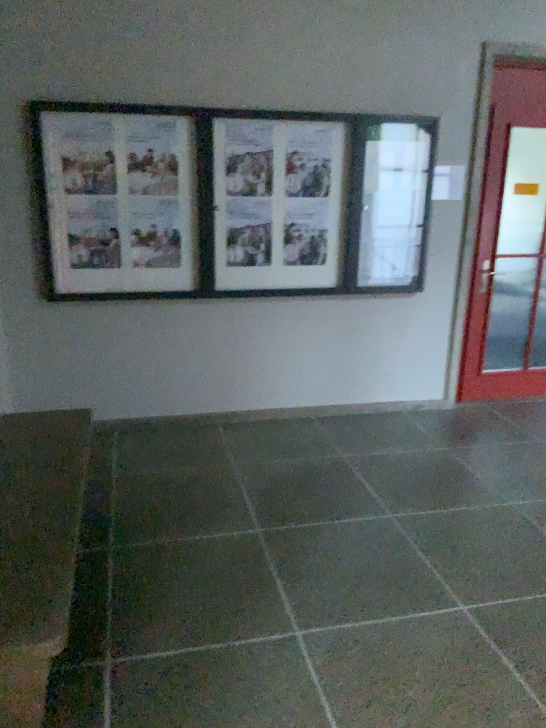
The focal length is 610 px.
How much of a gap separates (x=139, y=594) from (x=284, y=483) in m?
1.14

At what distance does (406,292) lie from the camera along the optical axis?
14.0 feet

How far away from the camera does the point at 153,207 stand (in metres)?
3.71

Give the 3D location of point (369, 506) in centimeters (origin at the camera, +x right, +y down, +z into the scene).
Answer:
(50, 77, 313)

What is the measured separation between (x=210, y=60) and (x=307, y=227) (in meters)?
1.15

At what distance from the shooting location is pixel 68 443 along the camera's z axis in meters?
2.69

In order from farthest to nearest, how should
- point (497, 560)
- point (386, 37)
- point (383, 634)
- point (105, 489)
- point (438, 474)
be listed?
1. point (386, 37)
2. point (438, 474)
3. point (105, 489)
4. point (497, 560)
5. point (383, 634)

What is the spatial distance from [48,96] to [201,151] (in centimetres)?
90

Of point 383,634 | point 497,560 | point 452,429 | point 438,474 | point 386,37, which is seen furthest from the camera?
point 452,429

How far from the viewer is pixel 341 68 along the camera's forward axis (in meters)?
3.74

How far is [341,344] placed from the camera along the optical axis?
14.0 ft

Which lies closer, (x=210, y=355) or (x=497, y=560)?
(x=497, y=560)

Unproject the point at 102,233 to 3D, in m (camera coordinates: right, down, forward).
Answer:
(-1.03, -0.74, 3.68)

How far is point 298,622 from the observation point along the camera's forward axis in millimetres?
2285

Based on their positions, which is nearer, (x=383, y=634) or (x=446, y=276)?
(x=383, y=634)

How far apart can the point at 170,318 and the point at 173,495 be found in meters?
1.23

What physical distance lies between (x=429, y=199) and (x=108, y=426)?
2626 millimetres

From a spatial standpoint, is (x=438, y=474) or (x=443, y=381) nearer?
(x=438, y=474)

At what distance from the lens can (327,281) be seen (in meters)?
4.09

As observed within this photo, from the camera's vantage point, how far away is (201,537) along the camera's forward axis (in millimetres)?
2822

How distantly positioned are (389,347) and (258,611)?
2.43 metres

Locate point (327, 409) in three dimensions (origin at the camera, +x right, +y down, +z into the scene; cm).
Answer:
(39, 38, 436)

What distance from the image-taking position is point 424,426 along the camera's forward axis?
4180mm
